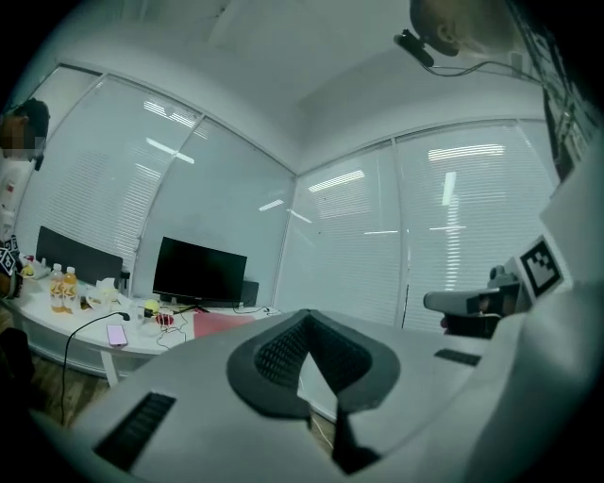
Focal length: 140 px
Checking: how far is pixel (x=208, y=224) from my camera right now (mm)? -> It's about 1052mm away.
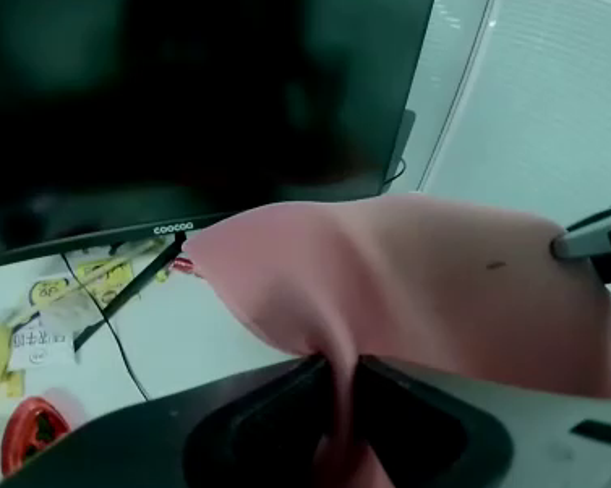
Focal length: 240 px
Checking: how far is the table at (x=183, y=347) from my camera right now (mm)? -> It's about 279mm away.
